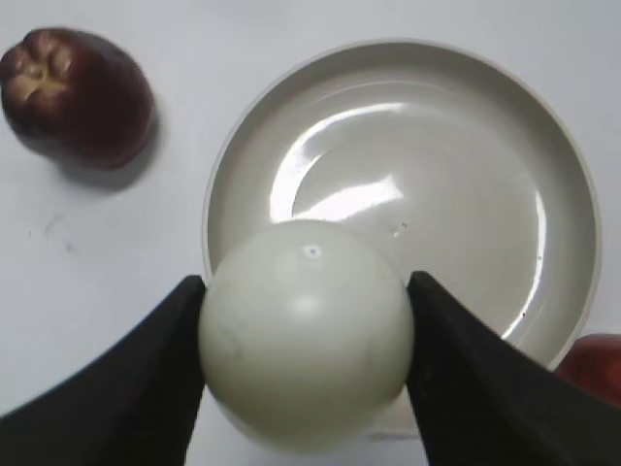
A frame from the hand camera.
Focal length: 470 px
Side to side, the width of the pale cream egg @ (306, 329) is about 4.7 cm.
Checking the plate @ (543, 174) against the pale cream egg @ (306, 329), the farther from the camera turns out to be the plate.
